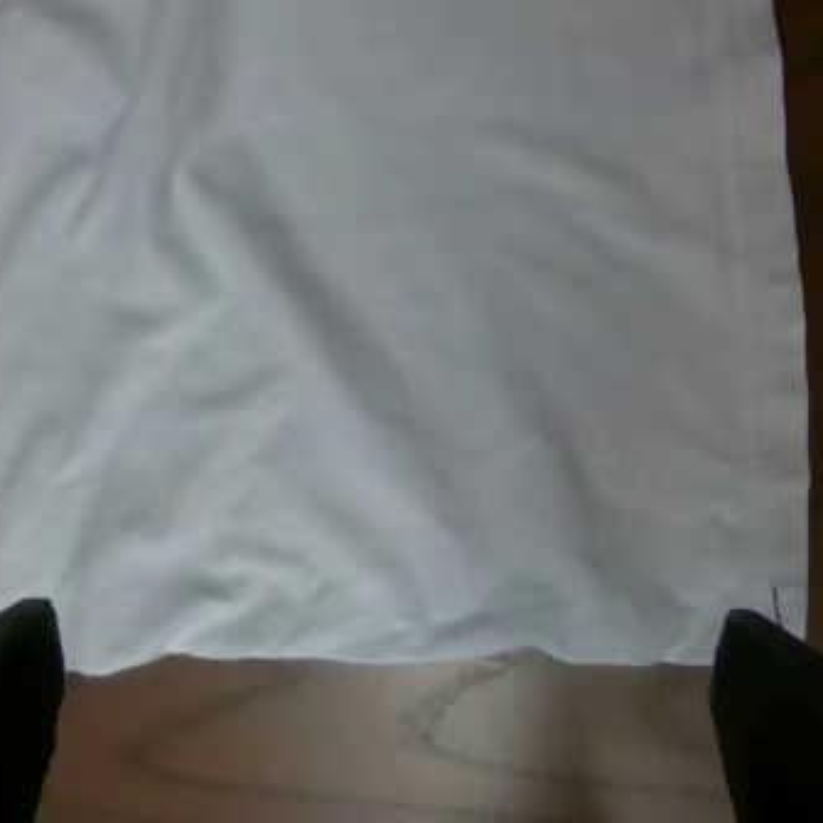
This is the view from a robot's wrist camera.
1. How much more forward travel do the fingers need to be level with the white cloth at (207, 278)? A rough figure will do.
Approx. 9 inches
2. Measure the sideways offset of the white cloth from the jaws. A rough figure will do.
3 inches left
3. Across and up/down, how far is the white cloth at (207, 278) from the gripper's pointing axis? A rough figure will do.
3 inches left, then 1 inch down
